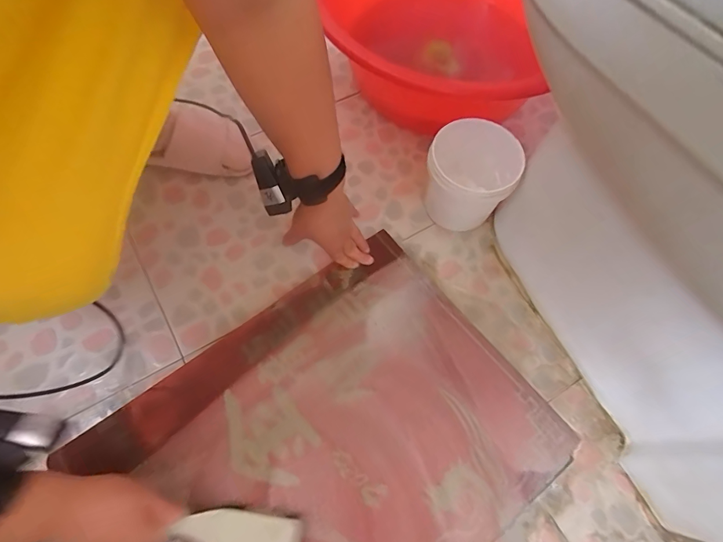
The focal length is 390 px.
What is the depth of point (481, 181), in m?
0.525
